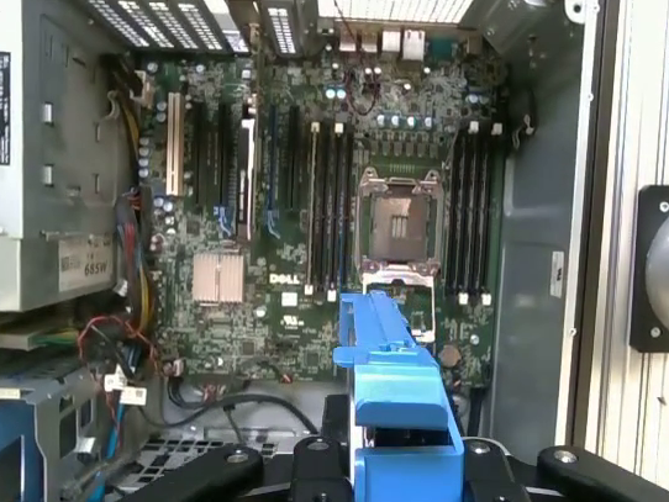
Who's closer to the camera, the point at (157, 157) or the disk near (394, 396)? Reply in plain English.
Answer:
When the point at (157, 157) and the disk near (394, 396) are compared by distance to the camera, the closer is the disk near (394, 396).
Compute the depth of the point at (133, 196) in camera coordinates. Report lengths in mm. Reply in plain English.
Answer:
The point at (133, 196) sits 407 mm from the camera.
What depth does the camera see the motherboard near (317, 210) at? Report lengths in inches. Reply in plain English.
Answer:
The camera is separated from the motherboard near (317, 210) by 17.2 in.
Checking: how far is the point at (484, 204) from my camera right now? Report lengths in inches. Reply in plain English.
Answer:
The point at (484, 204) sits 17.3 in from the camera.
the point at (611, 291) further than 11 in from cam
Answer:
yep
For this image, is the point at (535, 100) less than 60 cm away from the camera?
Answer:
yep
